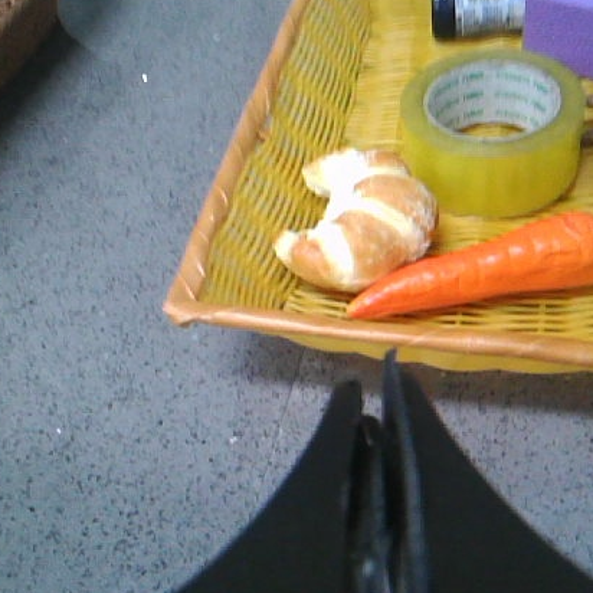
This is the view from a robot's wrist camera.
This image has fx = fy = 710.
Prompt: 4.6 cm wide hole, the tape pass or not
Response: no

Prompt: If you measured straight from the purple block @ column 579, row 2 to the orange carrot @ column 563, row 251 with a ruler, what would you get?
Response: 20.4 cm

